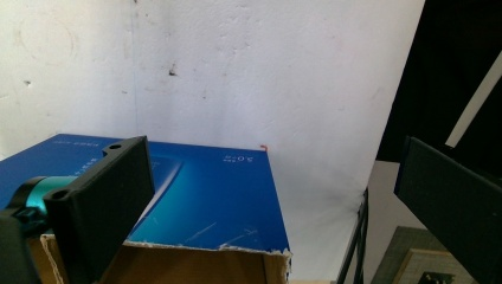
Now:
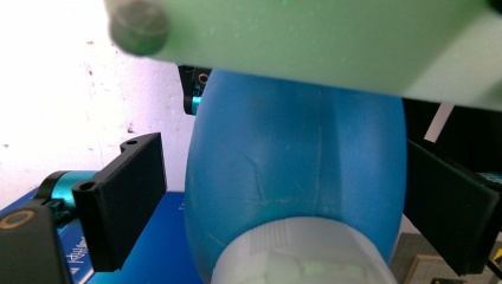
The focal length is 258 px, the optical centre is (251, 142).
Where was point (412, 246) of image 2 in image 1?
[407, 240]
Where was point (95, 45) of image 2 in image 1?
out of view
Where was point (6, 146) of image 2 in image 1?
[27, 83]
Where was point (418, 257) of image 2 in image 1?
[411, 251]
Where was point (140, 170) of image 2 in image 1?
on the gripper
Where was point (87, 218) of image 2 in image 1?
on the gripper
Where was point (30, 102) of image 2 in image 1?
[61, 31]
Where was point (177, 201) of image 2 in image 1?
[220, 154]
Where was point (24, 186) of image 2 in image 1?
[43, 132]
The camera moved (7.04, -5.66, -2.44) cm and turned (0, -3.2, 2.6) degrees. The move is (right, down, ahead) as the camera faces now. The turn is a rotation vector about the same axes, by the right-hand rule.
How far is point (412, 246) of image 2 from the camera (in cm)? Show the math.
Match in image 1: (407, 240)
Lens distortion: small
Corrected for the turn = (407, 240) rotated by (0, 3.2, -2.6) degrees = (432, 236)
Shift in x = 432 - 412 = 20 px
Pixels from centre = 432 - 251 = 181 px
Depth = (focal length * move right - pixels from centre * move ahead) / shift = (258 * 7.04 - 181 * (-2.44)) / 20 = (1816.32 - (-441.64)) / 20 = 2257.96 / 20 = 112.9 cm
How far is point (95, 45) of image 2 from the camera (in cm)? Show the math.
Match in image 1: out of view, so can't triangulate
Depth: about 26.8 cm
